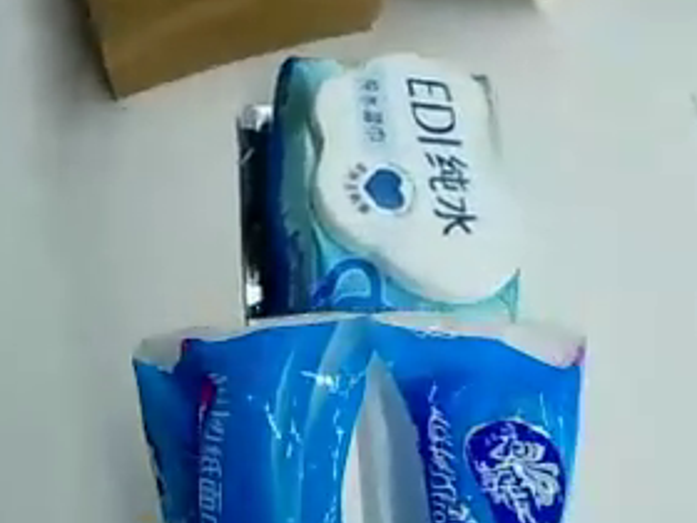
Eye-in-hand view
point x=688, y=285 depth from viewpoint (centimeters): 27
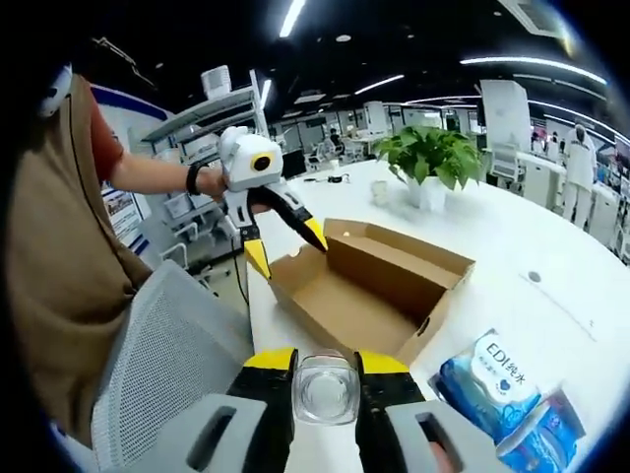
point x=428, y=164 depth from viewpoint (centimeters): 52
